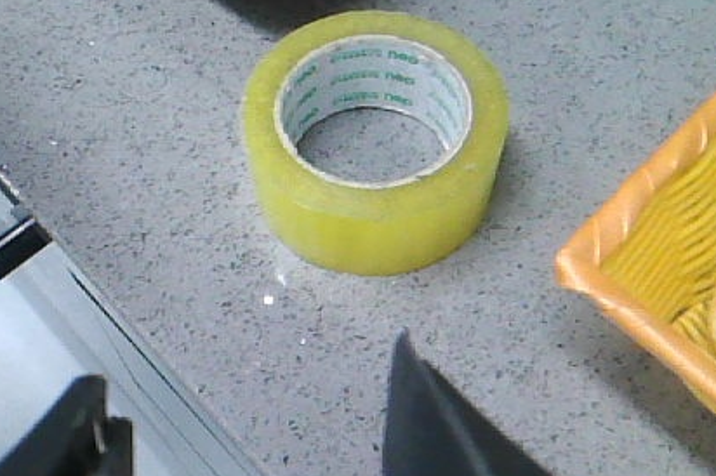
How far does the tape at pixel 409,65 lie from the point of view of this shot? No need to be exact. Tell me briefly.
Depth: 15 inches.
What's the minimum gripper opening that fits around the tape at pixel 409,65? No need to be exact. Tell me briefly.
Close to 4 inches.
